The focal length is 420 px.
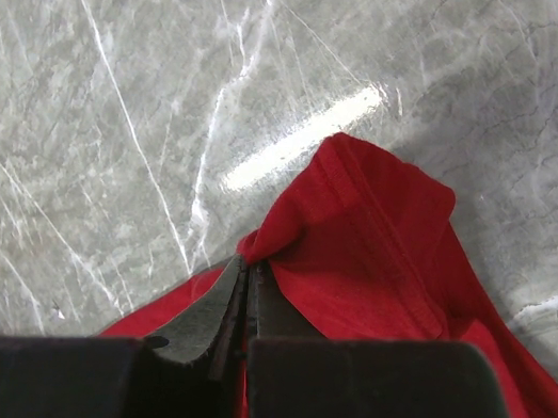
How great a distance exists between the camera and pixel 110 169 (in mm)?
289

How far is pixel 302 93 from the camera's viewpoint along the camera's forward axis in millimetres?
205

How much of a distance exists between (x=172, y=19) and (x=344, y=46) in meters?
0.098

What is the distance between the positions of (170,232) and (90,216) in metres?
0.081

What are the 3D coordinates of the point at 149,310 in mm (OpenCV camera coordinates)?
(-100, 79, 321)

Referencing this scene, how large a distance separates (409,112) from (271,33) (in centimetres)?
7.5

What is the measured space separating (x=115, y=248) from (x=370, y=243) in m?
0.224

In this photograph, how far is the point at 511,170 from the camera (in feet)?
0.572

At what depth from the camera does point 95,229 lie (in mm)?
322

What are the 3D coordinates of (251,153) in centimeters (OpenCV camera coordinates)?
(-1.5, -3.1, 23.0)

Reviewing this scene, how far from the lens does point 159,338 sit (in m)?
0.075

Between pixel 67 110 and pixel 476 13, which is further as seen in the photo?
pixel 67 110

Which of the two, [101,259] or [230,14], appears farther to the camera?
[101,259]

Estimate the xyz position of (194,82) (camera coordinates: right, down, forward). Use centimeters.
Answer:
(-4.7, -7.0, 23.1)

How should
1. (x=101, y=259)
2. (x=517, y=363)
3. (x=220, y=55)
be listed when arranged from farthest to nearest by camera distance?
(x=101, y=259) > (x=220, y=55) > (x=517, y=363)

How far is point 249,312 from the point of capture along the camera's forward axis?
0.096 metres

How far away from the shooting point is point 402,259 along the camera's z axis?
16.8 centimetres

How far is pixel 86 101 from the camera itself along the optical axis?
0.277m

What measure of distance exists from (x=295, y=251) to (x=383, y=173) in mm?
49

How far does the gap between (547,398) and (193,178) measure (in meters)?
0.213

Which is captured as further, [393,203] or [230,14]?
[230,14]

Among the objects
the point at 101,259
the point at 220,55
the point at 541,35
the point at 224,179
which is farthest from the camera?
the point at 101,259

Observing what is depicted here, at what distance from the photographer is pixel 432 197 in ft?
0.597
